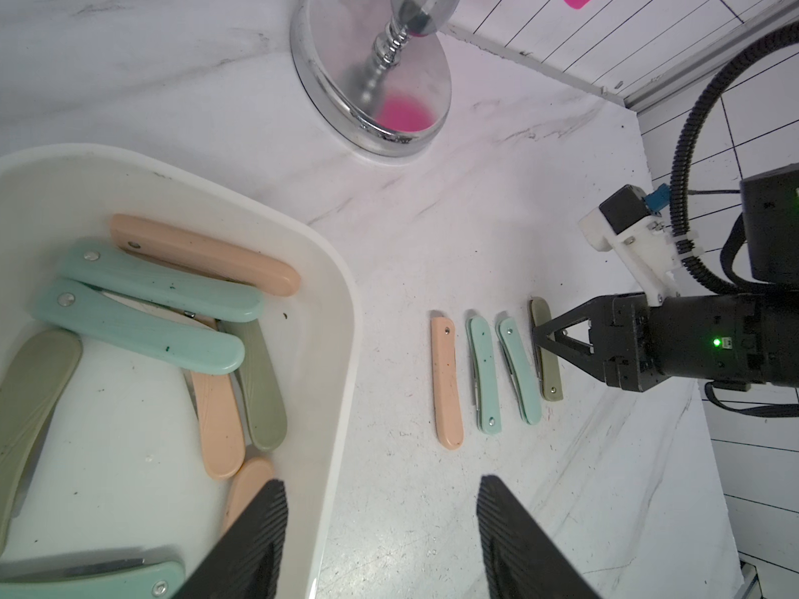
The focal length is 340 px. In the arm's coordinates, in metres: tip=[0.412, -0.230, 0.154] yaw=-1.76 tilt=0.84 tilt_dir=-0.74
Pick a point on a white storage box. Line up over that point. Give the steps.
White storage box: pixel (125, 497)
Going straight down, the gripper lands at: (267, 434)
Offset right in the picture ≈ -0.066 m
Offset up in the picture ≈ -0.025 m
Picture right, in the arm's axes = (cos(yaw), sin(yaw)) = (cos(-1.76), sin(-1.76)) = (-0.188, -0.982)
Picture up, in the arm's axes = (-sin(yaw), cos(yaw)) = (0.982, -0.188)
Move = offset right * picture right + offset up * picture up = -0.066 * (-0.188, -0.982) + (-0.025) * (0.982, -0.188) = (-0.012, 0.070) m
Goal = tip + move = (0.412, -0.230) + (-0.012, 0.070) = (0.400, -0.160) m
Length of the move = sqrt((-0.012)^2 + 0.070^2) = 0.071 m
Lined up to begin with (within 0.02 m)? 0.071 >= 0.02, so no
